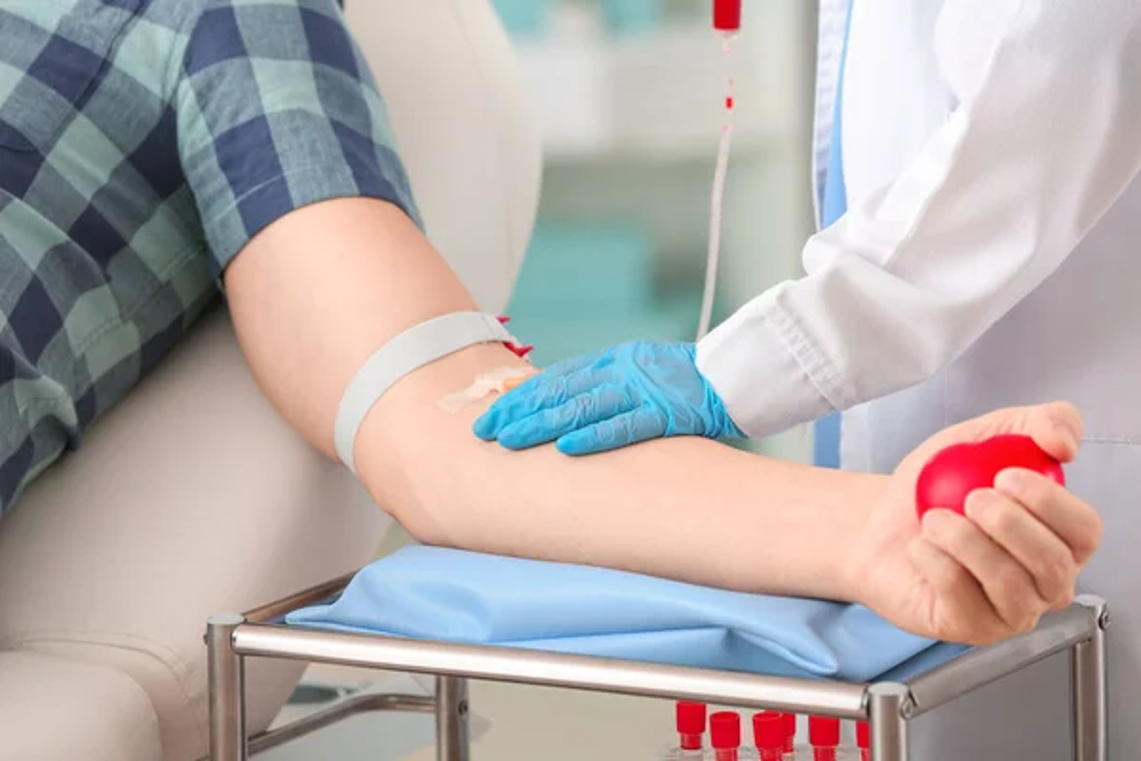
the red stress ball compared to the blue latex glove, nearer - The red stress ball.
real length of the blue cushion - 0.35 m.
